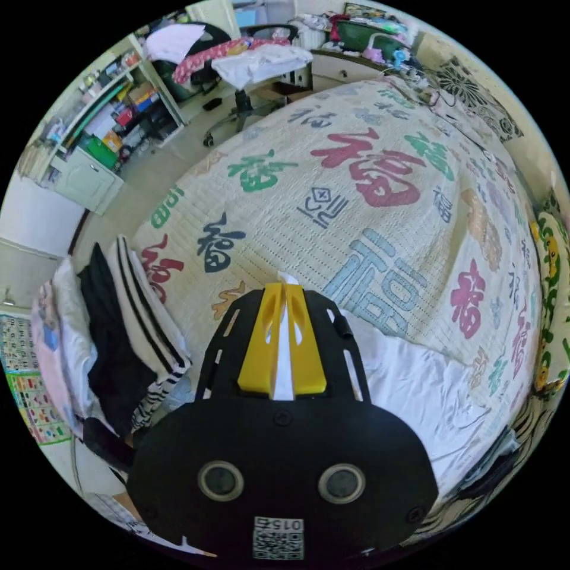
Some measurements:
[INFO] camera range to the surface at (152, 293): 235 mm
[INFO] the surface at (209, 293) to the surface at (348, 304) straight line: 206 mm
[INFO] range the surface at (235, 198) to the surface at (136, 257): 219 mm
[INFO] the surface at (240, 177) observed depth: 266 mm
